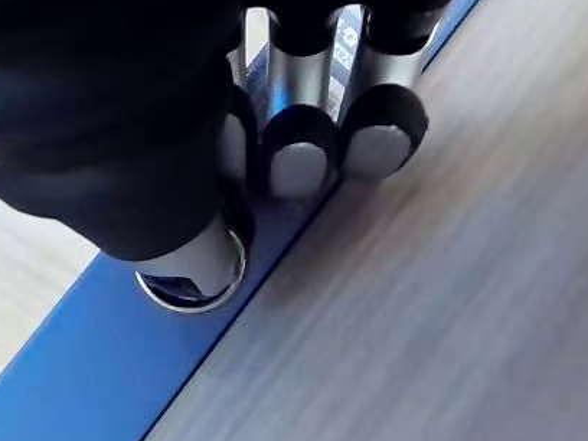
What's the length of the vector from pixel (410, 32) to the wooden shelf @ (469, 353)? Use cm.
Around 7.0 cm, point to point.

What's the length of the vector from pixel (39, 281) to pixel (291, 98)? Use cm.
Around 29.8 cm, point to point.

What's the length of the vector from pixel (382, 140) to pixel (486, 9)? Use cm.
Around 10.6 cm, point to point.

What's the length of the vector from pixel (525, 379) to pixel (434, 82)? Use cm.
Around 13.0 cm, point to point.

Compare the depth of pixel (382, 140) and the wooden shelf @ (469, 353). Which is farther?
Probably pixel (382, 140).

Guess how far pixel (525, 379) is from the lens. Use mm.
75 mm, roughly.

